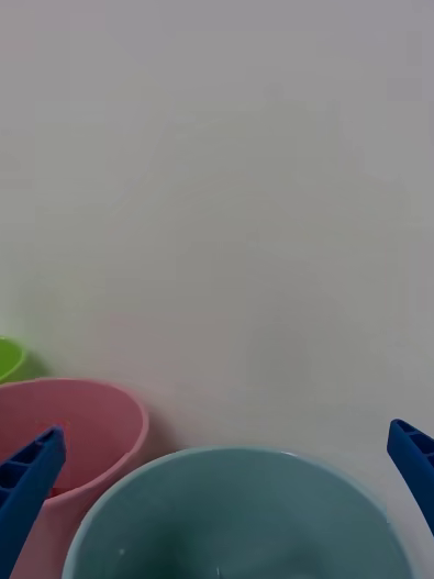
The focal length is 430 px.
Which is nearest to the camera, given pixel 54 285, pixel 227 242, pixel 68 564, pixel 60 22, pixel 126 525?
pixel 68 564

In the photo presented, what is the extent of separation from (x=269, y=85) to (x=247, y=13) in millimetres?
43

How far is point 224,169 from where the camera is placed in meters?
0.282

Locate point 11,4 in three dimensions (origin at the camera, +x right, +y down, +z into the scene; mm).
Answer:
(-167, -232, 366)

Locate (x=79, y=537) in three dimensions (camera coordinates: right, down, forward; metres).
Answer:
(-0.068, 0.123, 0.205)

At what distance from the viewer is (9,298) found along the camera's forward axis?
463 millimetres

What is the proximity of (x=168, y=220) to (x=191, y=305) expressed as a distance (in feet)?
0.210

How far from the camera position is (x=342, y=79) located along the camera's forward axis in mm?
232

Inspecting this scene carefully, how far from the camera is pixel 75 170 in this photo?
0.363m

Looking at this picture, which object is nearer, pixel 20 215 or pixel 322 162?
pixel 322 162

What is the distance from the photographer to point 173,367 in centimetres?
34.3

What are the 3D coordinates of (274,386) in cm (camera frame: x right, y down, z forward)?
(3.9, 6.6, 29.0)

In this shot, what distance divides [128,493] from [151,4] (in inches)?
12.18

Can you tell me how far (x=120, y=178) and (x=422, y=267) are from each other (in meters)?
0.224

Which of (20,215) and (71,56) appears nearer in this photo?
(71,56)

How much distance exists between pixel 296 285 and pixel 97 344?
0.209 metres

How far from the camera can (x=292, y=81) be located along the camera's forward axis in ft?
0.811

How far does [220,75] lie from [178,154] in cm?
5.6

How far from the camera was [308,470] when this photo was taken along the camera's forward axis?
10.21 inches

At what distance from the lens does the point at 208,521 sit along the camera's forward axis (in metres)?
0.278

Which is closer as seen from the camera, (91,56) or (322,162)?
(322,162)

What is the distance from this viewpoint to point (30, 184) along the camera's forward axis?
15.75 inches

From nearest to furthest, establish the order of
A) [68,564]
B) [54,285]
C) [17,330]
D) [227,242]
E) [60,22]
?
1. [68,564]
2. [227,242]
3. [60,22]
4. [54,285]
5. [17,330]
